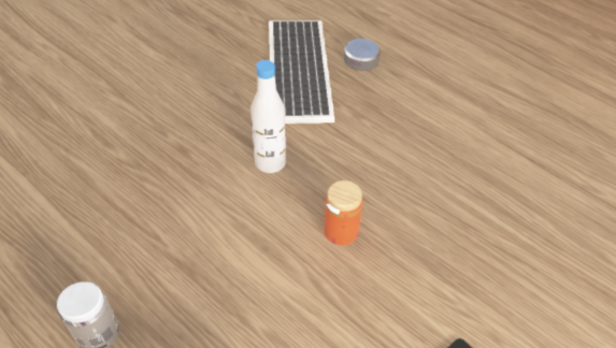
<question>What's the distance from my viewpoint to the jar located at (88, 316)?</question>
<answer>about 0.81 m</answer>
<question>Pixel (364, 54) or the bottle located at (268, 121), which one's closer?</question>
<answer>the bottle located at (268, 121)</answer>
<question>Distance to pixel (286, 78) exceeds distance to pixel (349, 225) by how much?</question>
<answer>about 0.33 m</answer>
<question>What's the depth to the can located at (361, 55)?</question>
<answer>about 1.34 m</answer>
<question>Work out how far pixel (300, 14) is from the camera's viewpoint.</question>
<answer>about 1.51 m</answer>
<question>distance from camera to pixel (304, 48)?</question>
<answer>about 1.38 m</answer>
